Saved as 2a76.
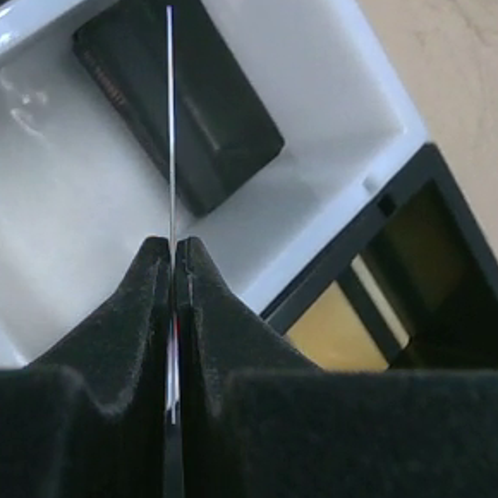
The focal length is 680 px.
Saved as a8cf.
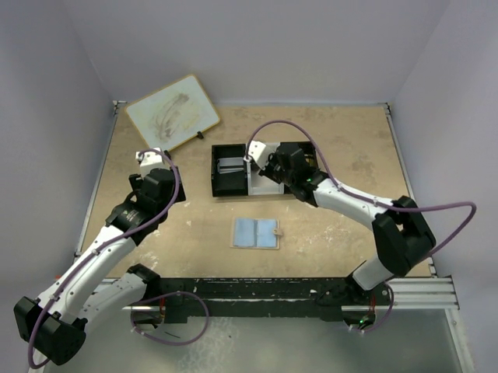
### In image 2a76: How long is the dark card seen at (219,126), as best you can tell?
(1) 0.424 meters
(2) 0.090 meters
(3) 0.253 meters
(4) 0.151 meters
(2)

